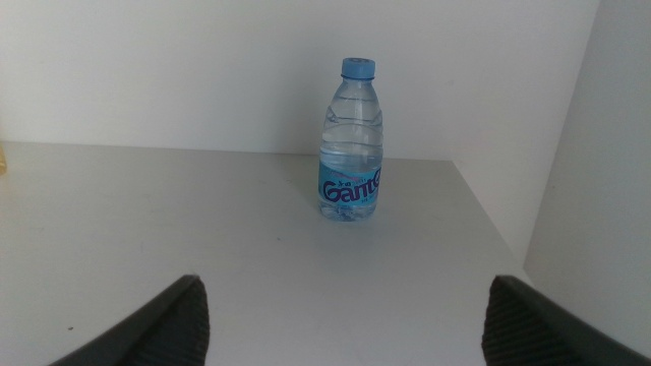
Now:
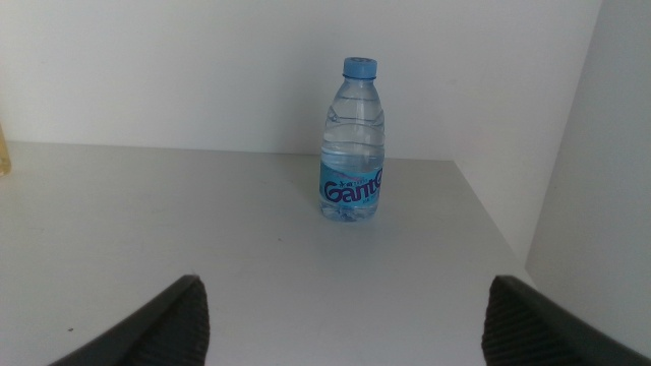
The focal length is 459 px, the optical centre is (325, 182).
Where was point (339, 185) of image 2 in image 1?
[337, 185]
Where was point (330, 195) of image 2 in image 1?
[328, 195]
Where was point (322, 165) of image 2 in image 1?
[321, 165]
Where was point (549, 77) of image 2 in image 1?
[547, 78]
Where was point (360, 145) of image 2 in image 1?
[359, 145]
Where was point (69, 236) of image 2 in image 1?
[68, 236]
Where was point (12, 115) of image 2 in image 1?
[11, 115]
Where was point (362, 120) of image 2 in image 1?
[360, 120]
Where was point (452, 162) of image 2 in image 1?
[450, 162]
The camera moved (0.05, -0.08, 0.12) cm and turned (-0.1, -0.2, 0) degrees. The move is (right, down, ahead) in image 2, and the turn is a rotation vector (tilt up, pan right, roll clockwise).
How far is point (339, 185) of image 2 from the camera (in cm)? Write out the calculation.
Same point in image 1: (337, 185)
Lens distortion: small
With the camera's turn undone = (337, 185) rotated by (0.1, 0.2, 0) degrees = (339, 184)
Parallax in y = 184 − 185 = -1 px, too small to triangulate
Depth ≈ 48.1 cm
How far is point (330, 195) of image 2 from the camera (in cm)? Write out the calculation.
Same point in image 1: (328, 195)
Lens distortion: small
With the camera's turn undone = (328, 195) rotated by (0.1, 0.2, 0) degrees = (330, 194)
Parallax in y = 194 − 195 = -1 px, too small to triangulate
Depth ≈ 49.1 cm
